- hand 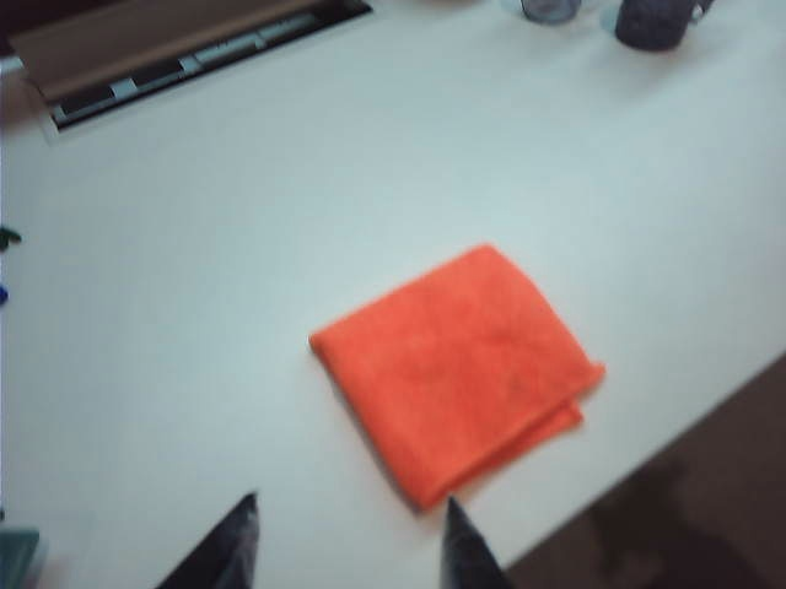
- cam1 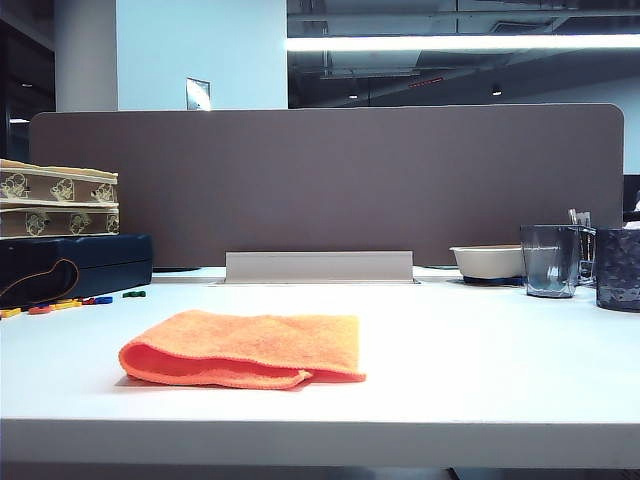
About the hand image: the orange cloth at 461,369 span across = 6.2 inches
